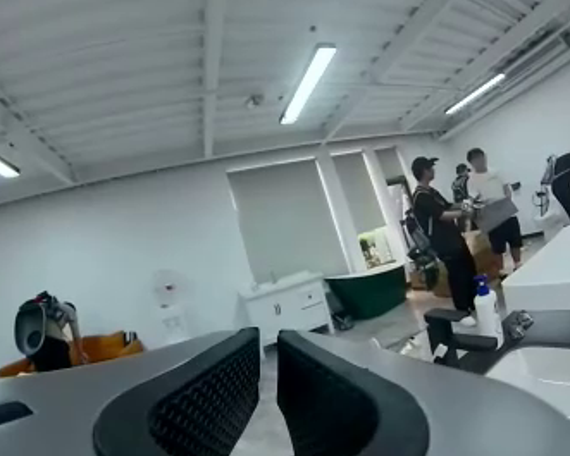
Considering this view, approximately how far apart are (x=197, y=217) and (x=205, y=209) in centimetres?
17.2

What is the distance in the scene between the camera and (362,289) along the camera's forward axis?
3231 millimetres

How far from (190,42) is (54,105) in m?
1.431

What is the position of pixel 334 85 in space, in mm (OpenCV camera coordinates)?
(627, -1725, 2860)

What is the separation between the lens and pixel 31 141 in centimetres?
188.7

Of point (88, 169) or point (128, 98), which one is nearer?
point (128, 98)

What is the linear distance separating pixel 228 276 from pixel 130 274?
130.7cm

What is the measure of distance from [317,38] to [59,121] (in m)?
2.685

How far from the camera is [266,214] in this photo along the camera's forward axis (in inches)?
149.41

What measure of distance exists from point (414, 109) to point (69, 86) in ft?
16.487

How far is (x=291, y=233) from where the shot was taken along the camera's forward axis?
3873mm

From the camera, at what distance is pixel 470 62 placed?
293.2cm

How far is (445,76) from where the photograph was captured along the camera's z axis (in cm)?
321.8

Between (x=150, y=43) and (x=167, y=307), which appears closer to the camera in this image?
(x=150, y=43)

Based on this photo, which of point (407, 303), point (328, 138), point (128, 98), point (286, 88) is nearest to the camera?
point (128, 98)

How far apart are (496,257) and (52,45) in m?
4.990

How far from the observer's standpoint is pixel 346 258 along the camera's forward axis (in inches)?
159.92

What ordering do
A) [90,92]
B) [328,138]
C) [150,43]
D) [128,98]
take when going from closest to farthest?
1. [150,43]
2. [90,92]
3. [128,98]
4. [328,138]

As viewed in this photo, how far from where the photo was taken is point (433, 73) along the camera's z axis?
3064 mm

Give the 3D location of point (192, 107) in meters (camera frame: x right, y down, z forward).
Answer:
(-1.018, -1.317, 2.558)

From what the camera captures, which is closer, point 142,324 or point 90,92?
point 90,92

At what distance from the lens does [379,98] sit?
11.567ft

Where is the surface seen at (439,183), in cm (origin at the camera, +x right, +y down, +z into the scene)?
(312.8, -85.1, 479.0)
